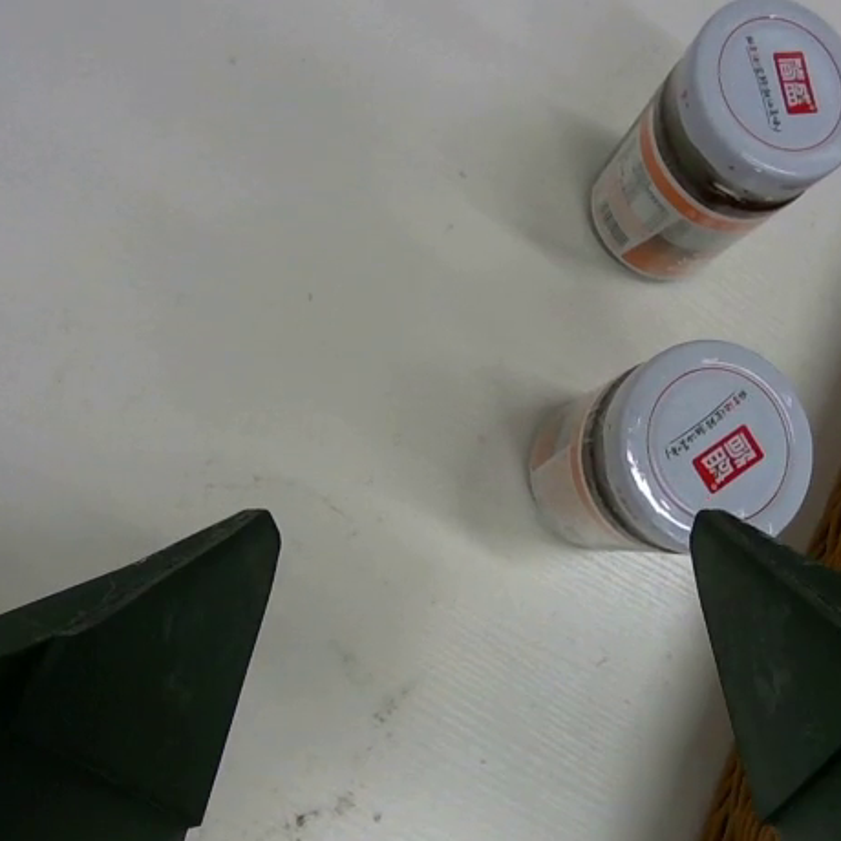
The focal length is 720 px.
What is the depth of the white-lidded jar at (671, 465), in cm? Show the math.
Real size ≈ 5.4 cm
Edge pixels: (651, 358), (687, 549)
Size in the image = sqrt((687 - 651)^2 + (549 - 358)^2) = 194 px
Depth = focal length * real size / size in the image = 720 * 5.4 / 194 = 20.0 cm
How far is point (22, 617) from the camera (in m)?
0.090
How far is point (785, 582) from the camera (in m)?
0.100
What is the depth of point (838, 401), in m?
0.323
